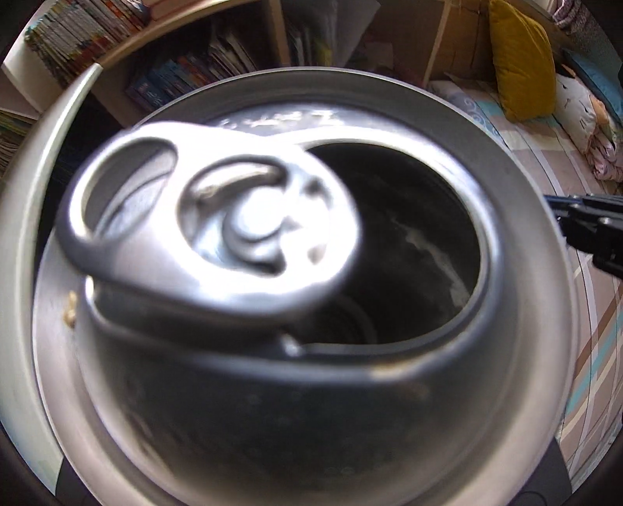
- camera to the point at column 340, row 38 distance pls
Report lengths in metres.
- Roughly 0.304 metres.
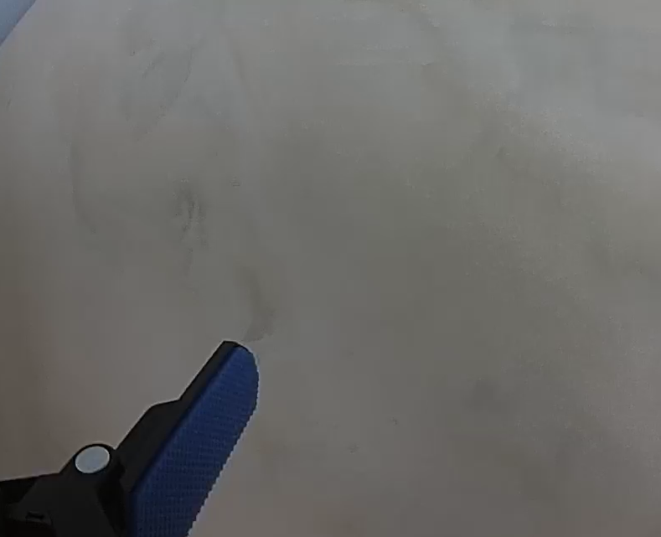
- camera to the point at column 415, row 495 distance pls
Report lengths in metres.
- Roughly 0.206 metres.
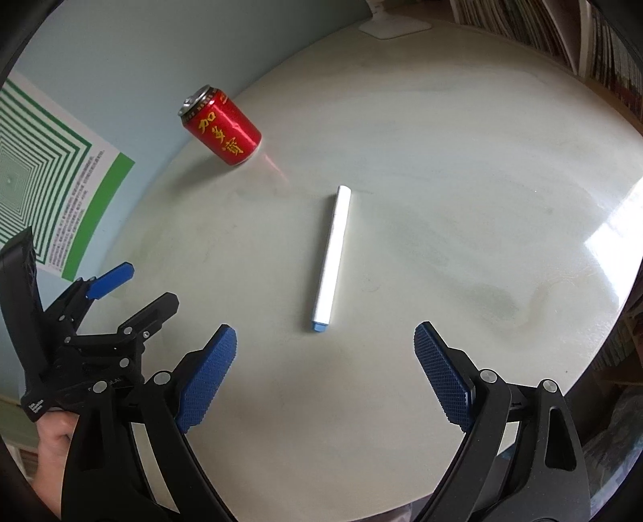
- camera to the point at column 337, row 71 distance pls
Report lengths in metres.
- Roughly 0.308 metres.
